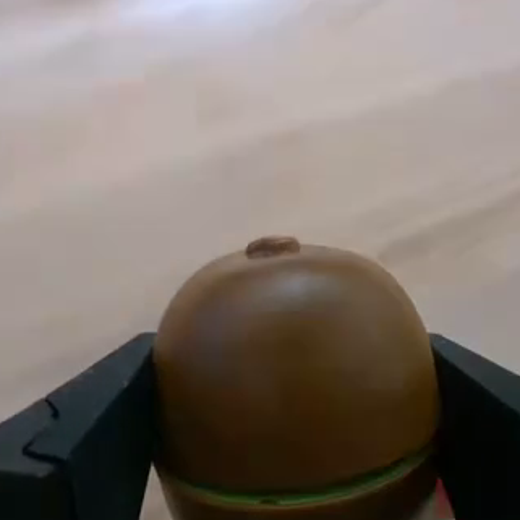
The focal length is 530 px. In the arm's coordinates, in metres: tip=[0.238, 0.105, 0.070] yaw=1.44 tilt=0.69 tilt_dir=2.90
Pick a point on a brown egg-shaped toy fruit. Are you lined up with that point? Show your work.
Brown egg-shaped toy fruit: pixel (294, 386)
Spot straight below the gripper: (300, 361)
Error right in the picture ≈ -0.006 m
Error up in the picture ≈ -0.008 m
Picture right, in the arm's axes = (cos(yaw), sin(yaw)) = (cos(1.44), sin(1.44)) = (0.130, 0.991)
Picture up, in the arm's axes = (-sin(yaw), cos(yaw)) = (-0.991, 0.130)
Move = error right × picture right + error up × picture up = -0.006 × (0.130, 0.991) + (-0.008) × (-0.991, 0.130) = (0.007, -0.007) m
Target = tip + move = (0.238, 0.105) + (0.007, -0.007) = (0.245, 0.098) m
Length of the move = √(0.007² + (-0.007)²) = 0.010 m
Lined up (within 0.02 m)? 0.010 < 0.02, so yes
